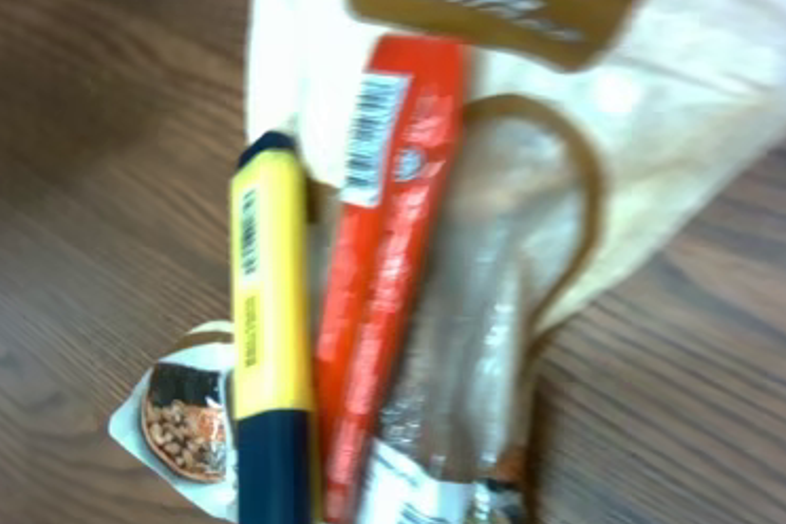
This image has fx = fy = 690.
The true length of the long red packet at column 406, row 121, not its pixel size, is 4 inches.
